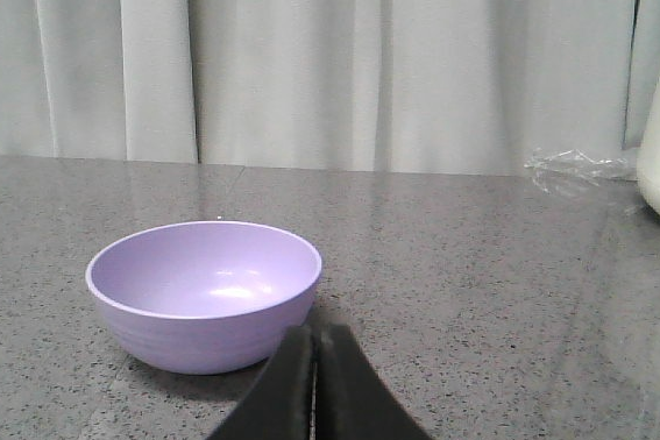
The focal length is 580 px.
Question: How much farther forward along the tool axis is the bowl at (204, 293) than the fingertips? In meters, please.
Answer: 0.240

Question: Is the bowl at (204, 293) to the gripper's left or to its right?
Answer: left

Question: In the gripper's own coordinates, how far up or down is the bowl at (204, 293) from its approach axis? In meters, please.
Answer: down: 0.109

